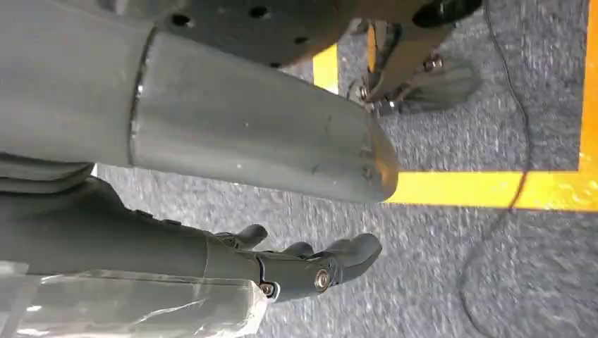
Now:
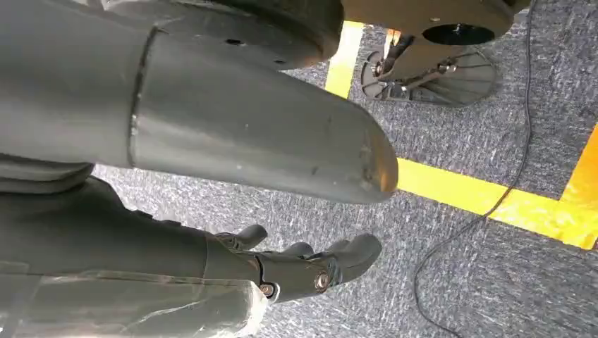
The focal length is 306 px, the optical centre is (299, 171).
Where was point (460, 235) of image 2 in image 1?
[492, 233]
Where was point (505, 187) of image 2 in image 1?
[520, 173]
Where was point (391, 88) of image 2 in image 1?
[379, 109]
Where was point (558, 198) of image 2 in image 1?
[576, 169]
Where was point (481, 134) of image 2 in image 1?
[478, 129]
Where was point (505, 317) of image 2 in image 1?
[572, 310]
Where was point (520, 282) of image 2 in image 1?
[572, 267]
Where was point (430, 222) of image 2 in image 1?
[456, 228]
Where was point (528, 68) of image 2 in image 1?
[501, 58]
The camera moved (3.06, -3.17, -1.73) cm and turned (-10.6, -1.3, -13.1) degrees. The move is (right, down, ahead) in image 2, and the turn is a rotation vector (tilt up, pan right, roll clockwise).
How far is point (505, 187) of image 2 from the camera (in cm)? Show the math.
Match in image 1: (520, 173)
Lens distortion: small
With the camera's turn undone = (520, 173) rotated by (10.6, 1.3, 13.1) degrees = (531, 168)
Parallax in x = 531 - 505 = 26 px
Pixels from centre = 531 - 299 = 232 px
Depth = (focal length * move right - pixels from centre * move ahead) / parallax = (306 * 3.06 - 232 * (-1.73)) / 26 = (936.36 - (-401.36)) / 26 = 1337.72 / 26 = 51.5 cm
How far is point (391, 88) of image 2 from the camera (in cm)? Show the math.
Match in image 1: (379, 109)
Lens distortion: small
With the camera's turn undone = (379, 109) rotated by (10.6, 1.3, 13.1) degrees = (410, 69)
Parallax in x = 410 - 391 = 19 px
Pixels from centre = 410 - 299 = 111 px
Depth = (focal length * move right - pixels from centre * move ahead) / parallax = (306 * 3.06 - 111 * (-1.73)) / 19 = (936.36 - (-192.03)) / 19 = 1128.39 / 19 = 59.4 cm
